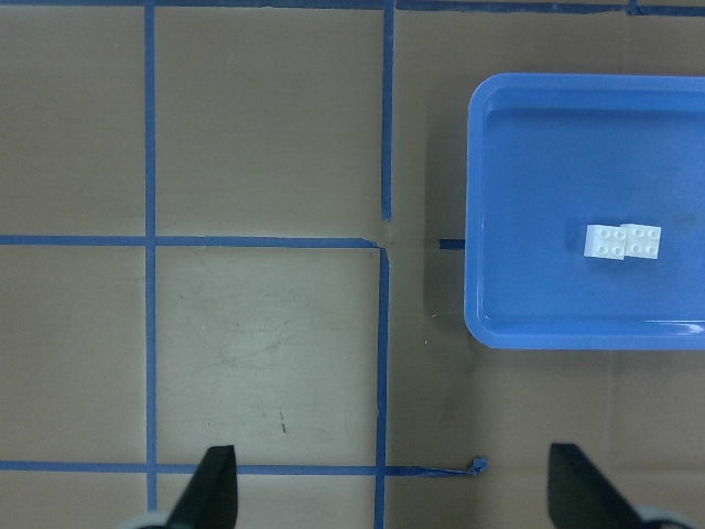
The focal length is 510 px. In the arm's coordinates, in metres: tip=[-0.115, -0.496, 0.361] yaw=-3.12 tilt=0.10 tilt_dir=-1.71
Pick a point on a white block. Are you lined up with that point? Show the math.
White block: pixel (606, 241)
Going straight down, the gripper lands at: (364, 318)
Offset right in the image ≈ 0.240 m
Offset up in the image ≈ 0.073 m
Image right, in the arm's axes = (cos(yaw), sin(yaw)) = (cos(-3.12), sin(-3.12)) = (-1.000, -0.022)
Image up, in the arm's axes = (-sin(yaw), cos(yaw)) = (0.022, -1.000)
Move = offset right × image right + offset up × image up = 0.240 × (-1.000, -0.022) + 0.073 × (0.022, -1.000) = (-0.238, -0.078) m
Goal = tip + move = (-0.115, -0.496) + (-0.238, -0.078) = (-0.353, -0.574) m
Distance to move = √((-0.238)² + (-0.078)²) = 0.250 m
Lined up (within 0.02 m)? 0.250 ≥ 0.02, so no
